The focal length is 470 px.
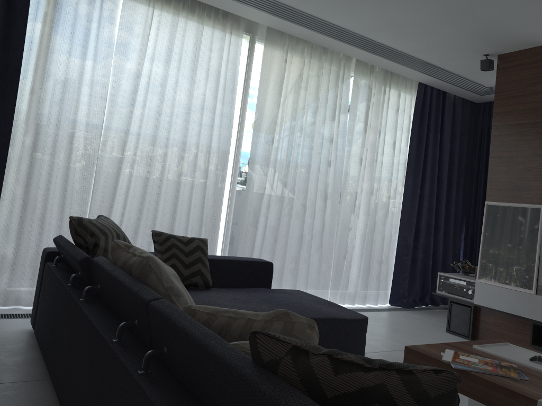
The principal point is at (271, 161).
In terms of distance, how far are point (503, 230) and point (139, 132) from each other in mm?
3127

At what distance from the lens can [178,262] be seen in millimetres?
3053

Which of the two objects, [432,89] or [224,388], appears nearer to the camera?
[224,388]

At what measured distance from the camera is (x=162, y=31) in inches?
153

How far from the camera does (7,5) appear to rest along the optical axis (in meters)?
3.22

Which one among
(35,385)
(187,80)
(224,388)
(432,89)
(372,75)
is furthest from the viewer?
(432,89)

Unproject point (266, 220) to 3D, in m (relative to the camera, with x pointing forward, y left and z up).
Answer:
(4.29, 0.04, -0.54)

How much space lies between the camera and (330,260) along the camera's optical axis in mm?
4710

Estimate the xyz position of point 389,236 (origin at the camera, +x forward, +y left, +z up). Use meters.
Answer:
(5.17, -1.31, -0.83)

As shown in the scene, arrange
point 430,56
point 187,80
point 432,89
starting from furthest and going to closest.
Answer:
point 432,89
point 430,56
point 187,80

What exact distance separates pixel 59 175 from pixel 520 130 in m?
3.74

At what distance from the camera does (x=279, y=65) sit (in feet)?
14.4

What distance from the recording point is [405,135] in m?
5.32

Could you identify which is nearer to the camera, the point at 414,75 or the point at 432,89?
the point at 414,75

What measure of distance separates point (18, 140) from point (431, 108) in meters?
4.33

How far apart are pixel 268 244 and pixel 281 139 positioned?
39.2 inches

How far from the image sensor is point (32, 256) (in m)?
3.33

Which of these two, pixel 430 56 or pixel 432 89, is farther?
pixel 432 89

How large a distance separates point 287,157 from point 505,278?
2.12 meters

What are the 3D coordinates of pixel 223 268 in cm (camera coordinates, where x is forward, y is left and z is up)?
(340, 35, -78)

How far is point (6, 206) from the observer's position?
3.27 meters

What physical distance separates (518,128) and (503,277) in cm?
126

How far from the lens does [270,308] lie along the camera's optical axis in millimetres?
2798
